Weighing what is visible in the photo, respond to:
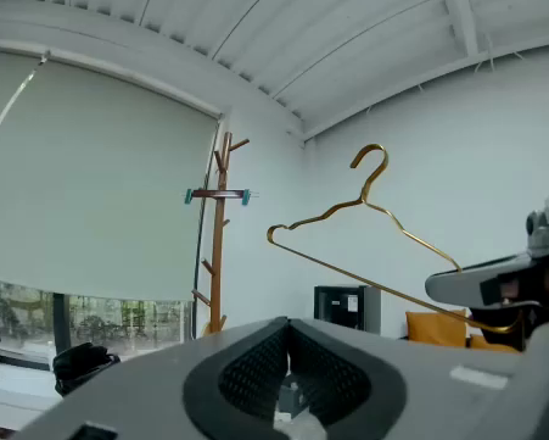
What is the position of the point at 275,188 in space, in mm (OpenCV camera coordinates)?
(11, -297, 1709)

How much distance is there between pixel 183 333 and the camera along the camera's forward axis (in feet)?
4.08

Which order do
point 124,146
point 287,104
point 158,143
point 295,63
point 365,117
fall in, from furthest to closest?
point 287,104, point 365,117, point 295,63, point 158,143, point 124,146

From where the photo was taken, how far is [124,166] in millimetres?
1053

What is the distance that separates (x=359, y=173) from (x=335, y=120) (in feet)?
2.27

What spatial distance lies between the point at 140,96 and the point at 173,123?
0.37m

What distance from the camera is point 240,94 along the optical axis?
1.56 m

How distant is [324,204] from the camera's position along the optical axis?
71.47 inches

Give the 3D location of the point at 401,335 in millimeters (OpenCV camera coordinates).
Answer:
(918, 837, 1027)

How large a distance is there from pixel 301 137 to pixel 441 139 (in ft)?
4.82

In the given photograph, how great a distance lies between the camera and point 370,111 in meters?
1.64

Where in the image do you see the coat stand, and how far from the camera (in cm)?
(219,238), 63.2 cm

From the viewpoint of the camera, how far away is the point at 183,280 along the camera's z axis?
1.18 m

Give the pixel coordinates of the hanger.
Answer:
(367, 228)

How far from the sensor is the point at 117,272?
916 mm

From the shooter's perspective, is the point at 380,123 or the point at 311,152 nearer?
the point at 380,123

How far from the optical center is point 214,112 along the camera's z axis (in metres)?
1.59

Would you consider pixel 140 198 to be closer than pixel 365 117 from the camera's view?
Yes

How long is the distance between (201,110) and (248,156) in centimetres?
65.8
